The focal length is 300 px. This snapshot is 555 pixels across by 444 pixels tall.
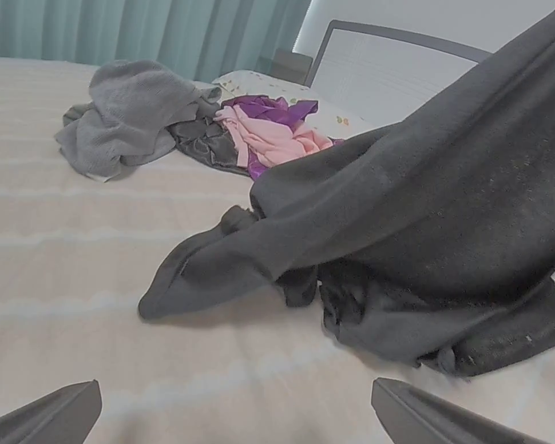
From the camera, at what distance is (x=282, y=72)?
1.49m

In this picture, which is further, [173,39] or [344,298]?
[173,39]

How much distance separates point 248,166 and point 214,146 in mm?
64

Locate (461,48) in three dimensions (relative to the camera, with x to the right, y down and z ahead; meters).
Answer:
(0.570, -0.527, 0.771)

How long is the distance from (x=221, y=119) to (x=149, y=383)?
1.454ft

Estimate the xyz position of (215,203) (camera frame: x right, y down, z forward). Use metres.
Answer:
(-0.076, -0.023, 0.362)

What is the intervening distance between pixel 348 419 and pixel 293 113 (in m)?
0.43

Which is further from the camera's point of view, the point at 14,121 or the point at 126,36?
the point at 126,36

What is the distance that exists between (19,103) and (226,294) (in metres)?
0.58

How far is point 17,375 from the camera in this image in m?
0.12

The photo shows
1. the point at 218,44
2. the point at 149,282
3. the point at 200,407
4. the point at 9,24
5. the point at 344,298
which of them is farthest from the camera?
the point at 218,44

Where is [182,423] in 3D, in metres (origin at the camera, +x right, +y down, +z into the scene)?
(-0.051, 0.114, 0.140)

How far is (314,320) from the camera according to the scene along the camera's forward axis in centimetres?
25.5

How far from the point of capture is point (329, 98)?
4.129ft

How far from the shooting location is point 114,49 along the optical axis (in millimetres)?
1185

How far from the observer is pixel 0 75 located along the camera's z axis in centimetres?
54.2

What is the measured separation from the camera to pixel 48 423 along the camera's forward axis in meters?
0.05

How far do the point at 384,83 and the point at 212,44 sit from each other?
3.025 ft

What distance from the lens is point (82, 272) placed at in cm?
19.6

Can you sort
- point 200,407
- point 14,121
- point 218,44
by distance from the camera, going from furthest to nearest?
point 218,44
point 14,121
point 200,407

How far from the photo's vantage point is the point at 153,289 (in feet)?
0.67

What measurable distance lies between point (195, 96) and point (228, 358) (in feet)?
1.32

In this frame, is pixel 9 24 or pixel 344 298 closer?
pixel 344 298
